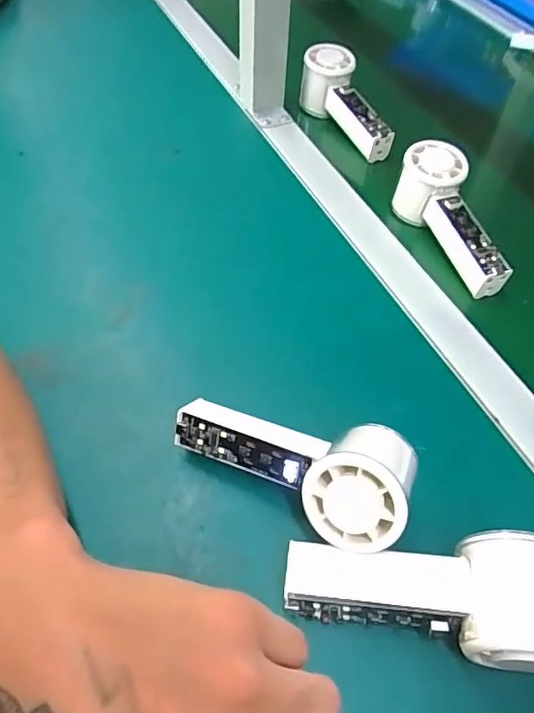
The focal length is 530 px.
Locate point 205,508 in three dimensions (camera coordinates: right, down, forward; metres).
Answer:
(-0.040, 0.098, 0.342)

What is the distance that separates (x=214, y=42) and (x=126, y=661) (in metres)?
0.81

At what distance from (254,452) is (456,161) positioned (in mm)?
334

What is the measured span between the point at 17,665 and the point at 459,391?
1.083 feet

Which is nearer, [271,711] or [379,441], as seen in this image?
[271,711]

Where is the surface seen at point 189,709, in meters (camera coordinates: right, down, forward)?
(-0.024, 0.112, 0.167)

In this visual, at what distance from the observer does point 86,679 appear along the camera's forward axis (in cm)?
16.5

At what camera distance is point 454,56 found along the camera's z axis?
3.283 feet

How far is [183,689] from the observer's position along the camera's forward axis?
17.0cm

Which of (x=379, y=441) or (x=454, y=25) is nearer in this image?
(x=379, y=441)

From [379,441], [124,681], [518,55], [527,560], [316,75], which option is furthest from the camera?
[518,55]

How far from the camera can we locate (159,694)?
0.549 feet

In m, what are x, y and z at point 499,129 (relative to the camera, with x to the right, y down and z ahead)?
(0.372, -0.364, 0.847)

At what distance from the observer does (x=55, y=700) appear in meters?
0.16

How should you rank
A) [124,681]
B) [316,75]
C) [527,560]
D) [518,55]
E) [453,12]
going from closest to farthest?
[124,681] < [527,560] < [316,75] < [518,55] < [453,12]

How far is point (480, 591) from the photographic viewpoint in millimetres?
274

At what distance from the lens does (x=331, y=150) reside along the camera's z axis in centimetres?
62.2

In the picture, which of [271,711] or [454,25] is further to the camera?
[454,25]

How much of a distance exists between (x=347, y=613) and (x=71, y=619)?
0.553 feet

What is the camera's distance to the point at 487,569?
28.0 centimetres

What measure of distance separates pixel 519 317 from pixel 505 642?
0.969 feet

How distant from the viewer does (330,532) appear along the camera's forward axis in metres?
0.30

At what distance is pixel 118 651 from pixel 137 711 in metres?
0.02
